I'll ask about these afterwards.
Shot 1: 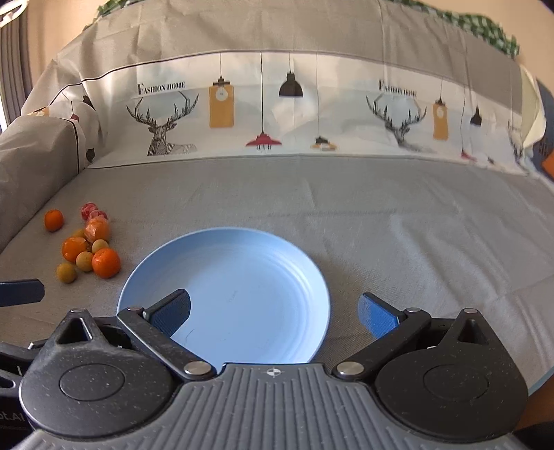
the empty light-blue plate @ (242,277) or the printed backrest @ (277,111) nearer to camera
empty light-blue plate

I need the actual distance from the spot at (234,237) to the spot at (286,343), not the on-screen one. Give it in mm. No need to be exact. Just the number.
139

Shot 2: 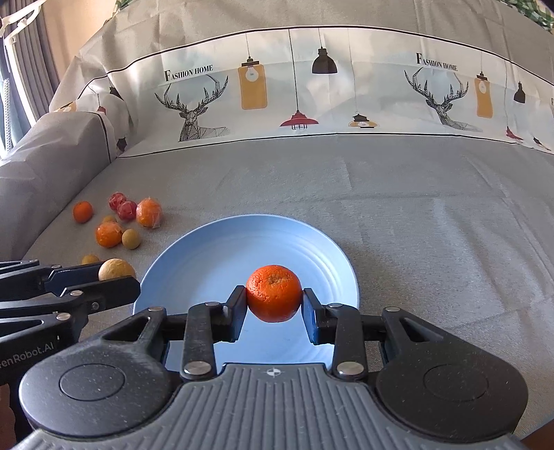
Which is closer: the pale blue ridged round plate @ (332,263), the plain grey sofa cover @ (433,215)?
pale blue ridged round plate

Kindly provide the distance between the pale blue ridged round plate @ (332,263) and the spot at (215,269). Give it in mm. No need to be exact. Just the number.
120

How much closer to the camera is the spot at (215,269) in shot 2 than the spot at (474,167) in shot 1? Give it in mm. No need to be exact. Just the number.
299

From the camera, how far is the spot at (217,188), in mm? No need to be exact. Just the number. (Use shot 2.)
389

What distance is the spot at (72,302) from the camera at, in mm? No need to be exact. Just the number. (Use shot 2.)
101

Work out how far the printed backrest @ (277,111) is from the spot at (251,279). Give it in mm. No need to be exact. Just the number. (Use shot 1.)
463

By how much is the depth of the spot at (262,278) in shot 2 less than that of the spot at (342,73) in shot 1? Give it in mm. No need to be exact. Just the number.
410

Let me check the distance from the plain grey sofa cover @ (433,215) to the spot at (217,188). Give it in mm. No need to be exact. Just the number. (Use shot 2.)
312

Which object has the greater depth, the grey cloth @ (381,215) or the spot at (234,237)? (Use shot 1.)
grey cloth @ (381,215)

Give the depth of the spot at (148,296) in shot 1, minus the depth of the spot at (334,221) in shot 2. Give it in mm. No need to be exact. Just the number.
-62

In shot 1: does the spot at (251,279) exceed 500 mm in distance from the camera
no

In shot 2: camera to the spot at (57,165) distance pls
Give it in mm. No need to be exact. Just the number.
349

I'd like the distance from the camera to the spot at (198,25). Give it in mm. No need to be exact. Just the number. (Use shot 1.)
471

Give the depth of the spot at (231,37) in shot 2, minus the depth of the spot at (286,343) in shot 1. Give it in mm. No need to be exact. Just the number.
260

